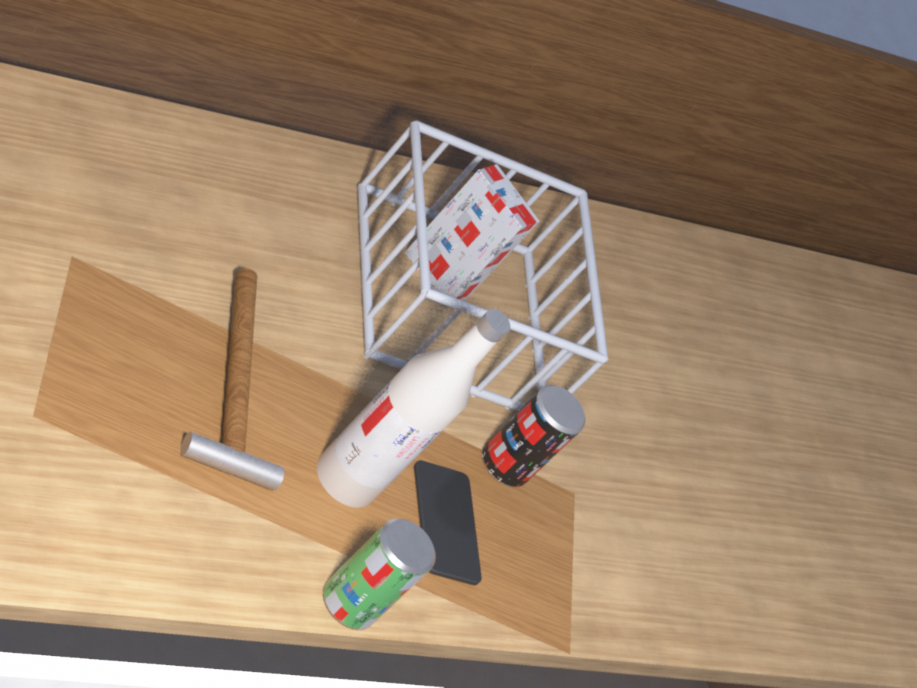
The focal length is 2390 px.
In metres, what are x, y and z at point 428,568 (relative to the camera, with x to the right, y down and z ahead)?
(-0.031, 0.228, 2.435)

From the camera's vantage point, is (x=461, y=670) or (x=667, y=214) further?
(x=461, y=670)

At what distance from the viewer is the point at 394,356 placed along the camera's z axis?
2783 mm

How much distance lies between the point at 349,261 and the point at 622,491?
0.427m

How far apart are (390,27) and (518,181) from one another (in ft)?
1.299

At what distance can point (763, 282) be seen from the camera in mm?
3300

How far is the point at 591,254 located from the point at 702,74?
384mm

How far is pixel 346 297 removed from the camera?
110.07 inches

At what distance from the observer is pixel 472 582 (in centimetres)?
262.7

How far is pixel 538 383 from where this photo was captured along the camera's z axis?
9.472ft

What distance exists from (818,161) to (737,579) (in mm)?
730

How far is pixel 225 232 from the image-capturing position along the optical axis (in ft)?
9.002

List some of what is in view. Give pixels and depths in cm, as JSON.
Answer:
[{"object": "hammer", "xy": [237, 400], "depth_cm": 256.2}, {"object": "can", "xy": [379, 573], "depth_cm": 243.0}]

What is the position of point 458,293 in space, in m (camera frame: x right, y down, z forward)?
(0.000, -0.061, 2.866)

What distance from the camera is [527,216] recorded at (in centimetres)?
279.9

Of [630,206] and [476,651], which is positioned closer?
[476,651]

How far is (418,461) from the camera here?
2.690 m
